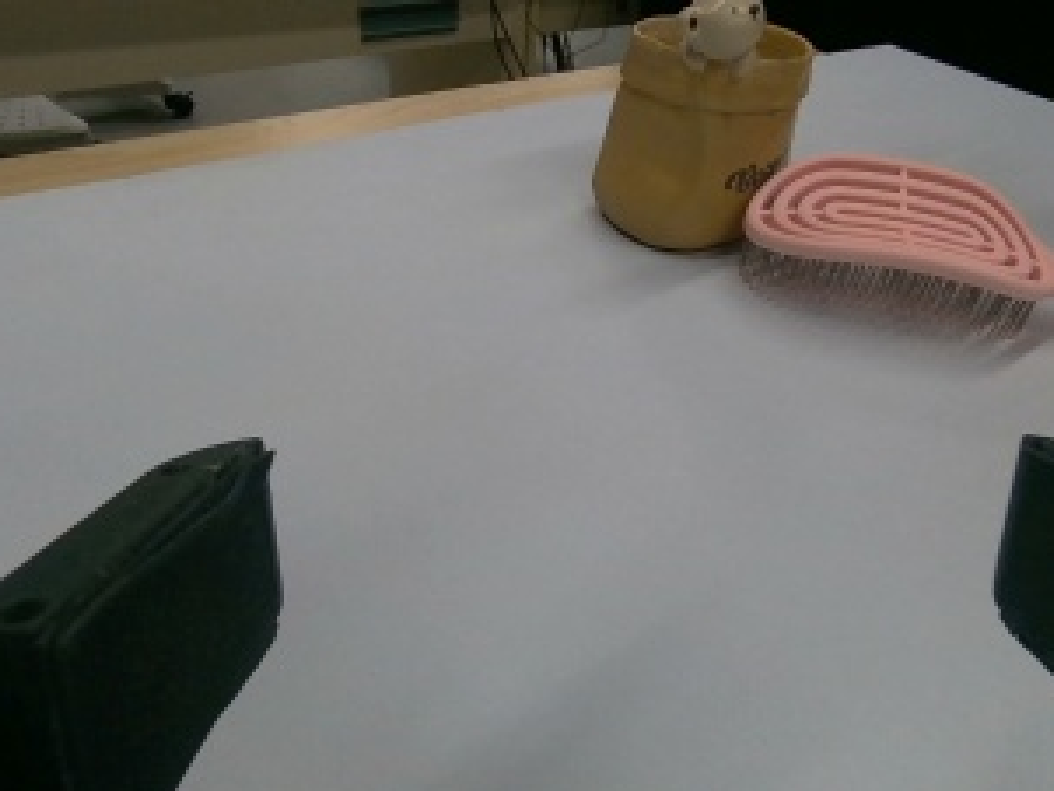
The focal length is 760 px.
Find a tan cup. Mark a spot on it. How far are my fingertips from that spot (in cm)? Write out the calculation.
Where the fingertips would meet: at (622, 470), depth ≈ 11.4 cm
Tan cup: at (698, 134), depth ≈ 29.2 cm
Forward = object depth - fingertip depth = 29.2 - 11.4 = 17.8 cm
Right of the fingertips ≈ 4.5 cm
Down from the fingertips ≈ -11.8 cm
Straight-line distance = √(forward² + right² + down²) = √(17.8² + 4.5² + (-11.8)²) = 21.8 cm
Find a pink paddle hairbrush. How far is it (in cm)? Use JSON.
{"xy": [887, 239], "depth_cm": 28.4}
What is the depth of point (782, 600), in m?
0.19
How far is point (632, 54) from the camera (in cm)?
29.7
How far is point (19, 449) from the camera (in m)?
0.21
